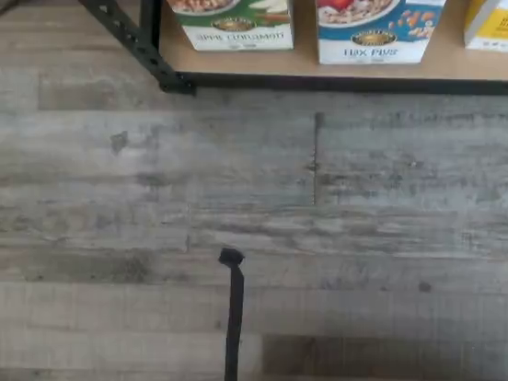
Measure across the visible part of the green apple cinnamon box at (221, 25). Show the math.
Actual span ~ 12.3 cm
Endpoints: (181, 25), (291, 25)
Span in the image = 291 - 181 = 110 px
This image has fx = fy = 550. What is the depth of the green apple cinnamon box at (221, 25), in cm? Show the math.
Depth = focal length * actual span / span in the image = 550 * 12.3 / 110 = 61.5 cm
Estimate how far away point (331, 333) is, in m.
0.771
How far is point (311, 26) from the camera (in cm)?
70.4
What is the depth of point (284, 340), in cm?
77.5
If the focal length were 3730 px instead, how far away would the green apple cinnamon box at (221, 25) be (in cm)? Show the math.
Depth = focal length * actual span / span in the image = 3730 * 12.3 / 110 = 417.1 cm
